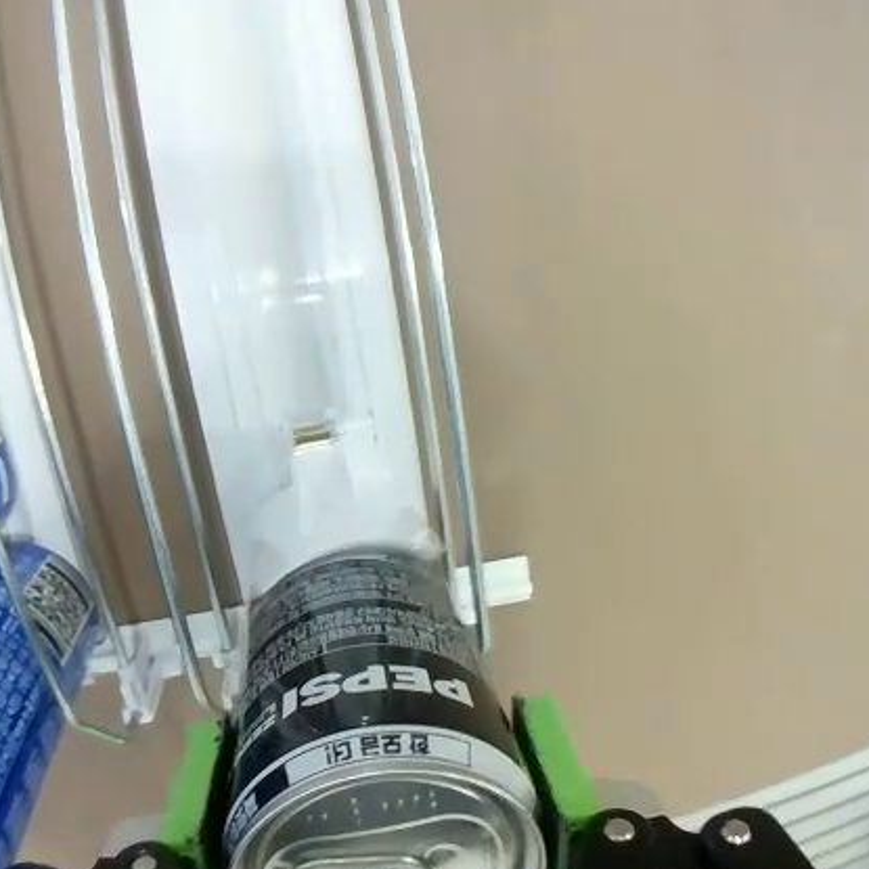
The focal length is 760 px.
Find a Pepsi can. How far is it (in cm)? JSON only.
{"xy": [375, 706], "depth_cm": 11.5}
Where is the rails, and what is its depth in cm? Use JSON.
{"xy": [421, 310], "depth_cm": 22.9}
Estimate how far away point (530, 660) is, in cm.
27.4
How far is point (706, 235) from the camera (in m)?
0.23
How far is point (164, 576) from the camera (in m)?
0.24
